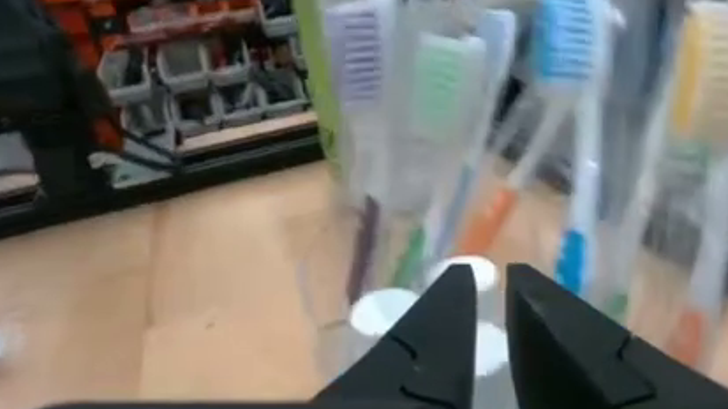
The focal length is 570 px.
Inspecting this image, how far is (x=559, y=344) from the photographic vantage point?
0.071 m

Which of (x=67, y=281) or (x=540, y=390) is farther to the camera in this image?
(x=67, y=281)

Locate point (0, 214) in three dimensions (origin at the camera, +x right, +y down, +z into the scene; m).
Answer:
(-0.302, 0.007, 0.516)

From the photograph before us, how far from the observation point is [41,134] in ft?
1.653

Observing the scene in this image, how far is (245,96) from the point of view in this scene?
209.7 cm

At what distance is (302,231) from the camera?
0.439m

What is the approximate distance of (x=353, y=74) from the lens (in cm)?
38.9

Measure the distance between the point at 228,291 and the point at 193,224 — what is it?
0.120m

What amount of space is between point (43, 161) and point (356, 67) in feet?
0.991

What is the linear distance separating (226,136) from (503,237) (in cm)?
38.2

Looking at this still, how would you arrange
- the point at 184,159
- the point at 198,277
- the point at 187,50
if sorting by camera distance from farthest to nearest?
the point at 187,50 > the point at 184,159 > the point at 198,277

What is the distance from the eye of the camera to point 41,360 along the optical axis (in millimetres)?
348

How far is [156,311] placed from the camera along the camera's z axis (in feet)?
1.230

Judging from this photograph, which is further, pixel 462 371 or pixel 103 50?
pixel 103 50

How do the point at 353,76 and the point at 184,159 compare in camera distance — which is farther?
the point at 184,159

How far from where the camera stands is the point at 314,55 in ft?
1.348

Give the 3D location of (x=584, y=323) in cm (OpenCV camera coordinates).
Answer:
(3.0, 1.6, 7.6)

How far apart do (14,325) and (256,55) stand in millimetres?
1833

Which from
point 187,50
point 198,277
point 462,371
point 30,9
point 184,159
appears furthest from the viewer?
point 187,50

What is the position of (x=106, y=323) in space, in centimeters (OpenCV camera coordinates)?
(-15.5, 7.2, 37.1)

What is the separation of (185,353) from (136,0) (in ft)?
6.583

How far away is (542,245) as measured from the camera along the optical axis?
363 mm

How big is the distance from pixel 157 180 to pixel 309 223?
0.169 meters
